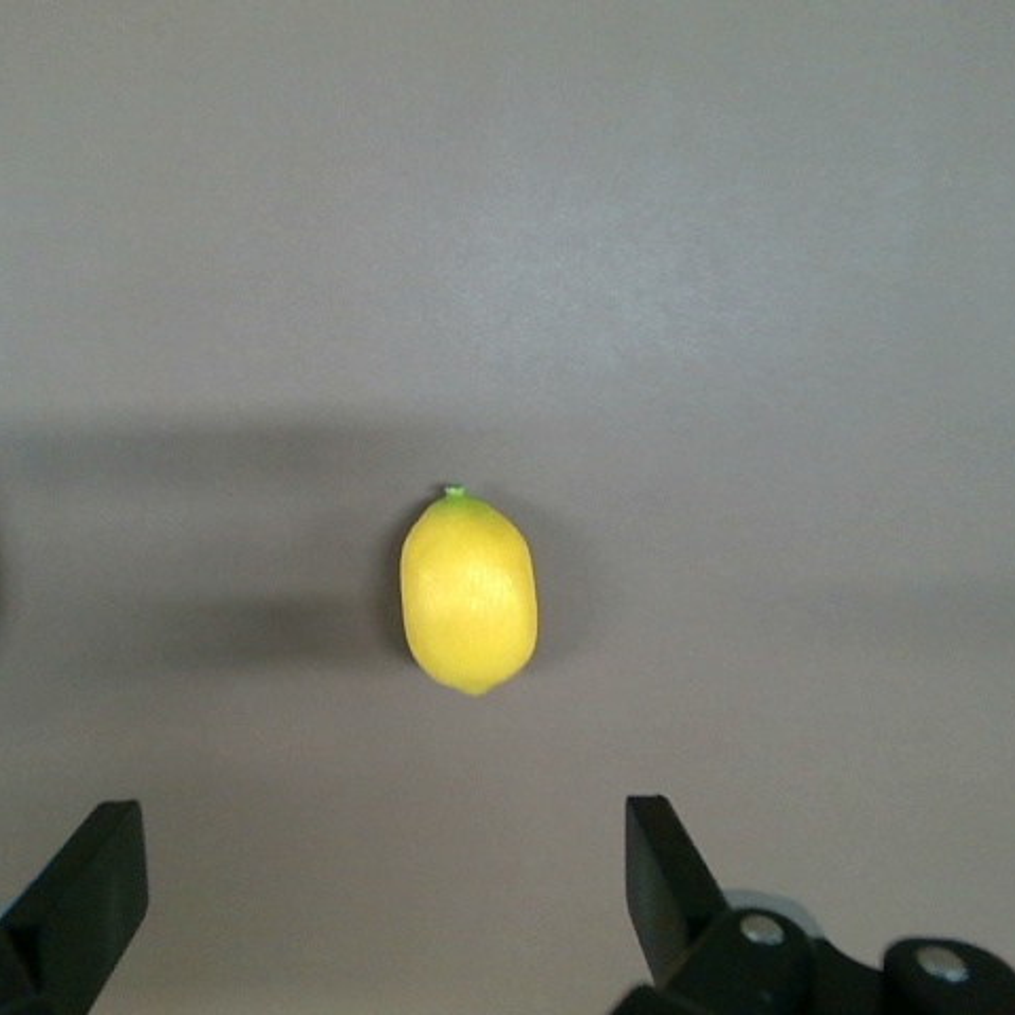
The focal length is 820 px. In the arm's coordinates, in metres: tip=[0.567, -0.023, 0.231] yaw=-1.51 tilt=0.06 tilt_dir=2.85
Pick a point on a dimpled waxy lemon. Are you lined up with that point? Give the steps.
Dimpled waxy lemon: at (470, 612)
Spot straight below the gripper: (419, 577)
Offset right in the picture: about 0.021 m
Offset up in the picture: about -0.012 m
Picture right, in the arm's axes = (cos(yaw), sin(yaw)) = (cos(-1.51), sin(-1.51)) = (0.061, -0.998)
Picture up, in the arm's axes = (-sin(yaw), cos(yaw)) = (0.998, 0.061)
Move = offset right * picture right + offset up * picture up = 0.021 * (0.061, -0.998) + (-0.012) * (0.998, 0.061) = (-0.011, -0.022) m
New position = tip + move = (0.567, -0.023) + (-0.011, -0.022) = (0.556, -0.045) m
Distance to move = sqrt((-0.011)^2 + (-0.022)^2) = 0.025 m
Lined up (within 0.02 m)? 0.025 >= 0.02, so no
